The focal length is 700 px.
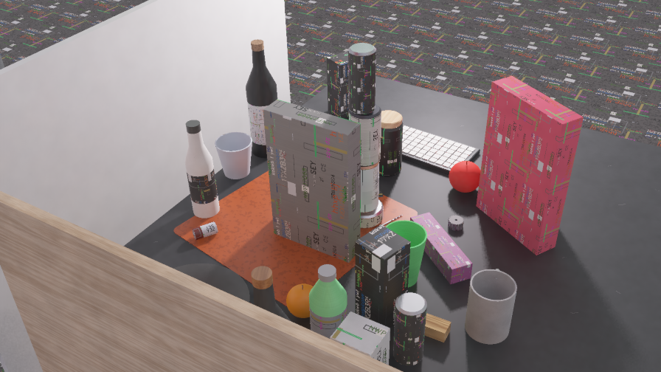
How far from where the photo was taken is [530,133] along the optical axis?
1356 mm

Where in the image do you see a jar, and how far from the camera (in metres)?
[391, 143], 1.637 metres

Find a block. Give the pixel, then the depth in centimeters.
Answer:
[437, 328], 126.7 centimeters

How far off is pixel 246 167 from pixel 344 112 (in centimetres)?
36.5

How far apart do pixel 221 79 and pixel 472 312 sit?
1106 millimetres

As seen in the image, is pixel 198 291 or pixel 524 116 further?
pixel 524 116

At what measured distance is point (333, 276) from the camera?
3.763ft

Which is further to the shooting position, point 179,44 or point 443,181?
point 179,44

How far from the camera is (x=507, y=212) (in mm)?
1497

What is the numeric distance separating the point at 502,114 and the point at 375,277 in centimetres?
45.0

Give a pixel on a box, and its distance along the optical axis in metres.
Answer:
[381, 274], 1.208 metres

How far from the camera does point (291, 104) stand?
1.362 m

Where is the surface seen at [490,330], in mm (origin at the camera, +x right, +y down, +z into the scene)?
(286, 257, 1244)

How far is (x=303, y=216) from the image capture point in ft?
4.750

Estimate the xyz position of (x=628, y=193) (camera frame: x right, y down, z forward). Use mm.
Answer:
(694, 16, 1625)

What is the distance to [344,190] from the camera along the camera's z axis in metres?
1.344

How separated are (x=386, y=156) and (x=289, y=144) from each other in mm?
367

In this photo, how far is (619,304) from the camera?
1.338 m

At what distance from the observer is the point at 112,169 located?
175.0cm

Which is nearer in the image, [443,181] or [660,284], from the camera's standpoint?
[660,284]
